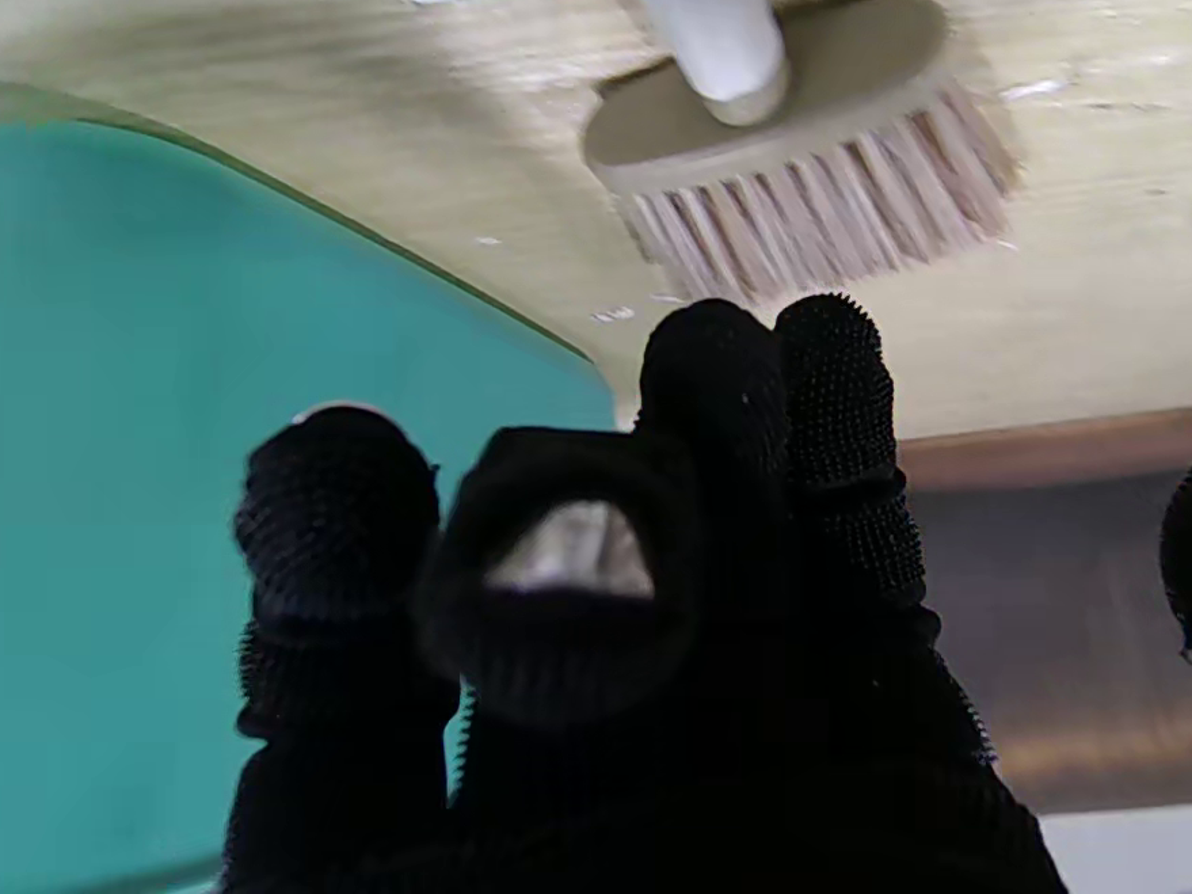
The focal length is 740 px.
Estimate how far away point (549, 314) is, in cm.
25.1
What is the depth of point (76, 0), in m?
0.127
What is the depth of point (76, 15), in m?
0.130
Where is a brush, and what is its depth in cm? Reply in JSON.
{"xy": [796, 148], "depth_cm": 14.2}
